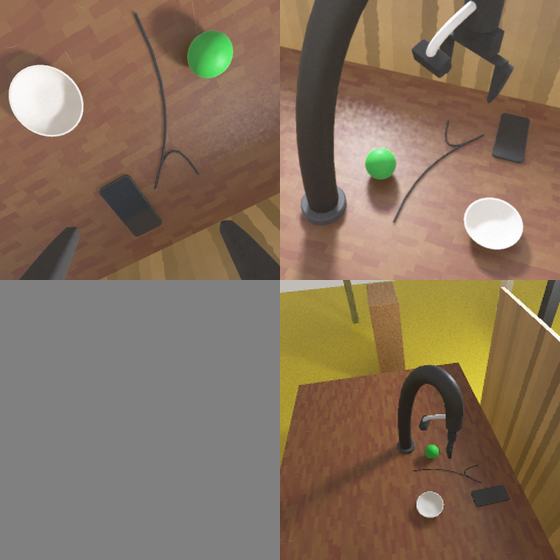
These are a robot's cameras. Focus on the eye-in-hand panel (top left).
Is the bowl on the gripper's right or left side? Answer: left
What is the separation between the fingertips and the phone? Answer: 29.9 centimetres
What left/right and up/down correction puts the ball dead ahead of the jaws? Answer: right: 8.9 centimetres, up: 11.8 centimetres
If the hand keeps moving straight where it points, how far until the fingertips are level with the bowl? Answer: 23.9 centimetres
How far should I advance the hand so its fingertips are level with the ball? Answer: 19.0 centimetres
